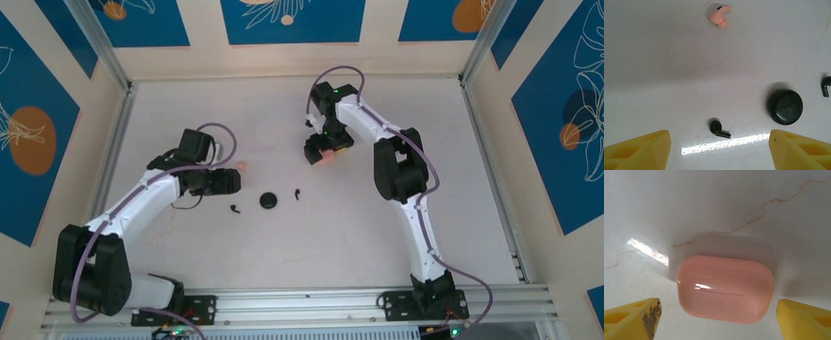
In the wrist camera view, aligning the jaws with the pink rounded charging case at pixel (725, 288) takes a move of 0 cm to the right and 2 cm up.
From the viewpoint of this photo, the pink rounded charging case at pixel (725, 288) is 8 cm away.
